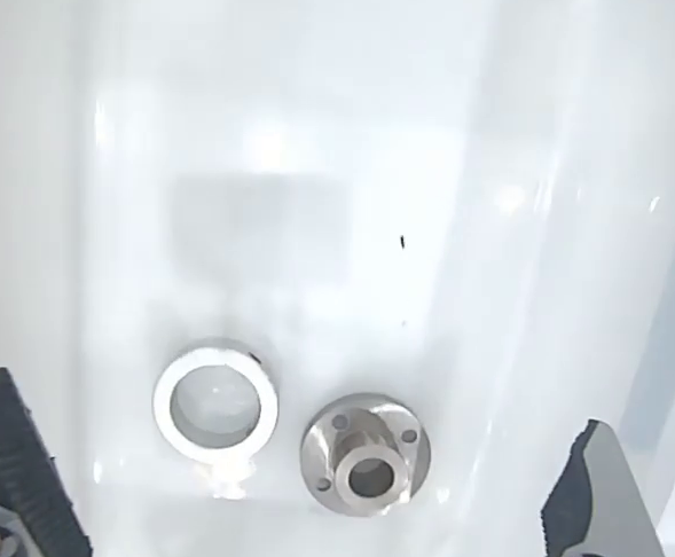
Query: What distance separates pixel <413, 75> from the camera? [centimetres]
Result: Approximately 21.5 centimetres
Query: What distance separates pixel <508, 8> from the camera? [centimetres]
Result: Approximately 21.6 centimetres
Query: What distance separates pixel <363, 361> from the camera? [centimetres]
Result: Approximately 22.7 centimetres
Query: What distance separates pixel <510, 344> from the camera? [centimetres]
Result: Approximately 23.3 centimetres
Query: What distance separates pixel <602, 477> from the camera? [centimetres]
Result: Approximately 9.9 centimetres
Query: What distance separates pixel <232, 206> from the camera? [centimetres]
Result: Approximately 21.4 centimetres
